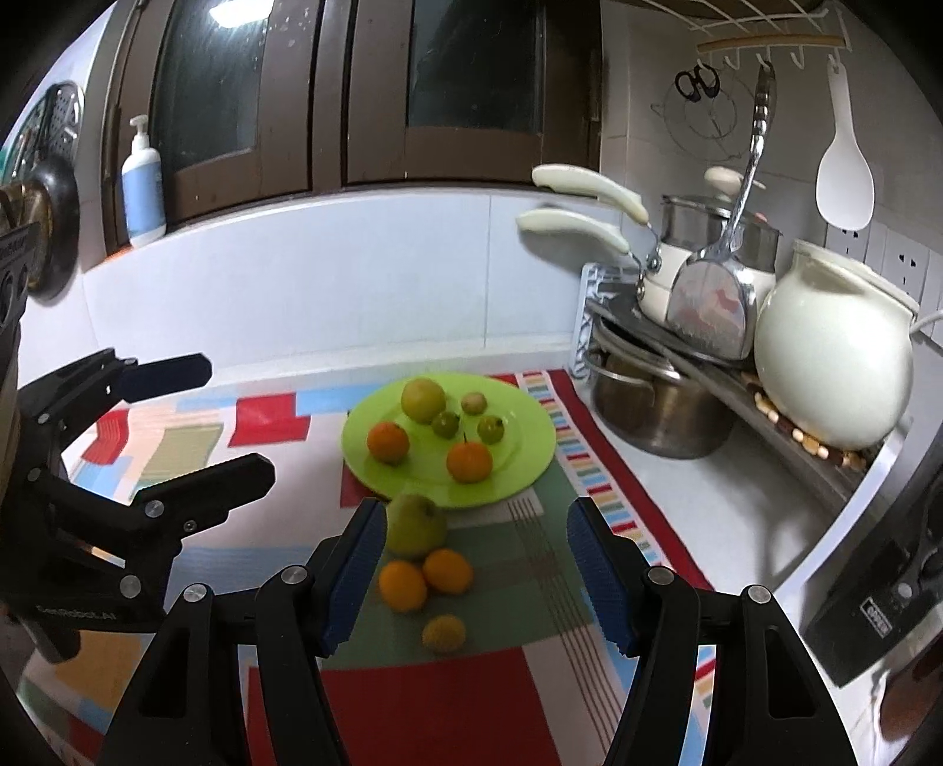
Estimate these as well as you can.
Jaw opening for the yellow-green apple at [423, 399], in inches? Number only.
1.9

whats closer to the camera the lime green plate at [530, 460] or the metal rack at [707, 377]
metal rack

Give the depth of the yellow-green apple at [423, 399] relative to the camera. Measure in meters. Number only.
0.379

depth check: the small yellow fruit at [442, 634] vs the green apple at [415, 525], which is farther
green apple

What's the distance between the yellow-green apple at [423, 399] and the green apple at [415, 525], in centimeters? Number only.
16.6

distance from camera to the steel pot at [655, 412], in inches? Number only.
13.6

